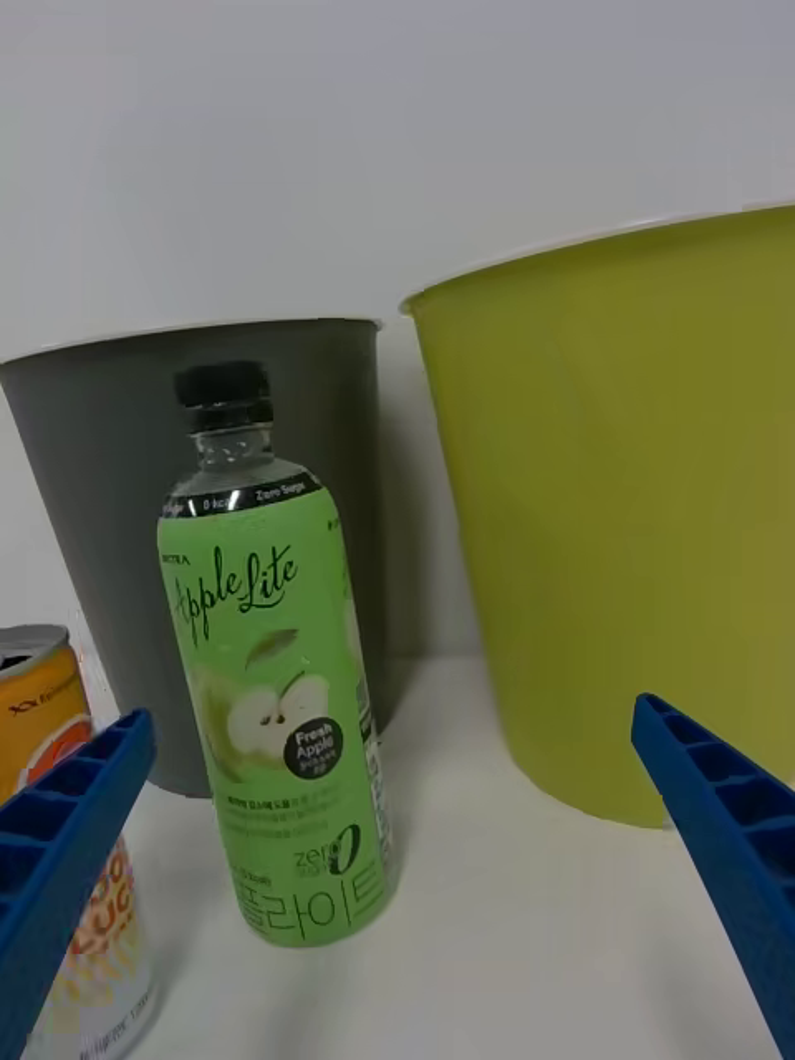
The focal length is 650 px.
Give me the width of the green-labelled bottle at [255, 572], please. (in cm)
5.9 cm or so.
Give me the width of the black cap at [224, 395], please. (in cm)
2.0 cm or so.
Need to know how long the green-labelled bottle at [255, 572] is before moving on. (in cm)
It's about 20.4 cm long.
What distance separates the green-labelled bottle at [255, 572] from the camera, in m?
About 0.201 m from the camera.
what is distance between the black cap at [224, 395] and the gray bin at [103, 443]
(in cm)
About 9.3 cm.
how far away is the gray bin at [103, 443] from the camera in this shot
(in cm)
It's 27.0 cm away.
